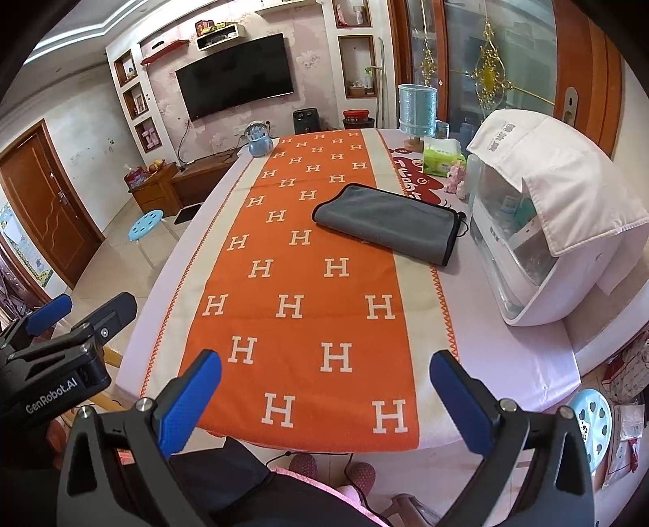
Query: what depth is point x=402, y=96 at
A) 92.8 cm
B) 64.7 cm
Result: B
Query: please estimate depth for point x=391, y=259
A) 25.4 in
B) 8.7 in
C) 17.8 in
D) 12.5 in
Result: C
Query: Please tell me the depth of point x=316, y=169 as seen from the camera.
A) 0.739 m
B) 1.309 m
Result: A
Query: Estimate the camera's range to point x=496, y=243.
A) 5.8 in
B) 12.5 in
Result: B
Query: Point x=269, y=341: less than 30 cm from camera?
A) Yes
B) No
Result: B
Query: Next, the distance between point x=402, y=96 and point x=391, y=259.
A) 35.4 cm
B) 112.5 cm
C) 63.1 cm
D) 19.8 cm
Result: C
